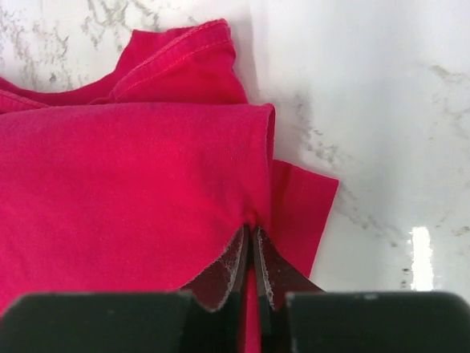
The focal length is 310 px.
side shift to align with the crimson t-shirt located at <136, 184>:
5.6 centimeters to the left
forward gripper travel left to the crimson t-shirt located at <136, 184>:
2.2 centimeters
